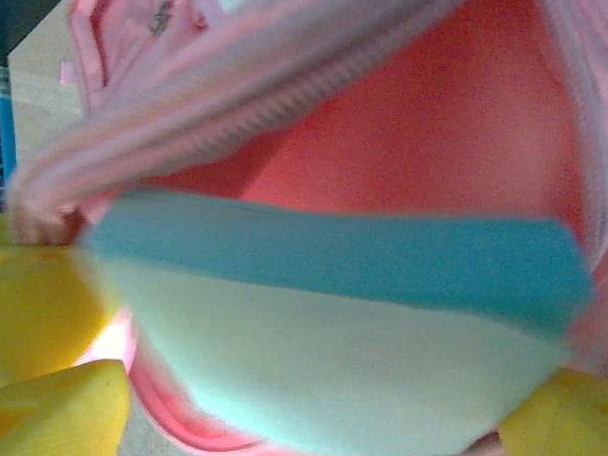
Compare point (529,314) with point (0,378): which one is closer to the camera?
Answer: Point (529,314), it seems.
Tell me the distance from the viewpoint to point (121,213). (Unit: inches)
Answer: 3.0 inches from the camera.
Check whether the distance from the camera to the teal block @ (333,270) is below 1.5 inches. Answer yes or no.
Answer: No.
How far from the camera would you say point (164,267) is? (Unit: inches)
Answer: Looks like 2.8 inches.
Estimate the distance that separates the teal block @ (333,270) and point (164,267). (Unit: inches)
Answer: The distance is about 1.1 inches.
